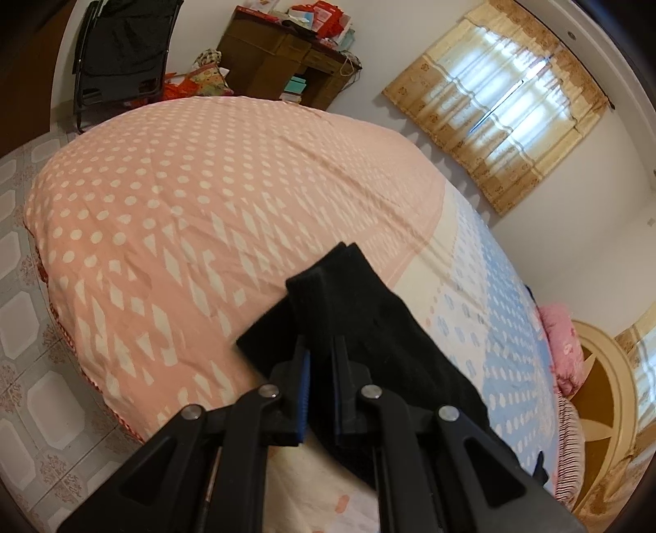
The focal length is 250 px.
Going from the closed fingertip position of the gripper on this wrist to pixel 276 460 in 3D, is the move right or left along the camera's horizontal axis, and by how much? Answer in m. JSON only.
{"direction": "left", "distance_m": 0.024}

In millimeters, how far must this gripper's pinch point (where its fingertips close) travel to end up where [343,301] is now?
67

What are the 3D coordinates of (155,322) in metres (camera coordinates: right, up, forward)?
(-0.088, -0.022, 0.112)

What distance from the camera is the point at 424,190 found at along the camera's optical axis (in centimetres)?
64.1

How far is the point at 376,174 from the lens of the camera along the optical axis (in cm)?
44.0

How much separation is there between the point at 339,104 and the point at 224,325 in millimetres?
2538

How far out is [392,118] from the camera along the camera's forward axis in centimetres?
185.1

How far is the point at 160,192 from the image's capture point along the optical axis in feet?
0.50

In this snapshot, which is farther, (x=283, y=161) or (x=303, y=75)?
(x=303, y=75)

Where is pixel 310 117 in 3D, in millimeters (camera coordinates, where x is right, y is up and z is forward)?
(-18, 327, 428)

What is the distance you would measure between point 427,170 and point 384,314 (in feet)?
3.05

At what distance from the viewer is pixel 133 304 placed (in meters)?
0.11

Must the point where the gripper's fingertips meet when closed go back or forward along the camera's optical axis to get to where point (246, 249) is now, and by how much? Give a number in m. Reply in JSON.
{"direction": "forward", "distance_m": 0.041}

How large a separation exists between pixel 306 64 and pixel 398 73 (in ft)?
2.87

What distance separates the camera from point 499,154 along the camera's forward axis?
1504mm

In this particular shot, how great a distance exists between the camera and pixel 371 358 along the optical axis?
0.17 m

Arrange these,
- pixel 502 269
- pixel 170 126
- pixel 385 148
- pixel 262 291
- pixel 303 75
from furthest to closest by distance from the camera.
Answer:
pixel 303 75
pixel 502 269
pixel 385 148
pixel 170 126
pixel 262 291

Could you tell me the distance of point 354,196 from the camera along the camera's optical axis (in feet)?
1.06

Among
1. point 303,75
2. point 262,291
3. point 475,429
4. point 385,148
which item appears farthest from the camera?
point 303,75

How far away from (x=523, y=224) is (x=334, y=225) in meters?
2.35

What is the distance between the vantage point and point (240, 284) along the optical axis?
0.16m

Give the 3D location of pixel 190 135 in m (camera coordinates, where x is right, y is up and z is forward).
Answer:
(-0.133, 0.150, 0.203)

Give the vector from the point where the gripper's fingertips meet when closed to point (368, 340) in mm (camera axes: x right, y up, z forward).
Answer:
(37, -10, 53)

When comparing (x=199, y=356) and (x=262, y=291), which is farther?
(x=262, y=291)

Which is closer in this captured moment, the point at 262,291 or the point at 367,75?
the point at 262,291

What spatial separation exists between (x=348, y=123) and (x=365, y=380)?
0.68 meters

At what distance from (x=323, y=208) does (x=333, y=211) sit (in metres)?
0.01
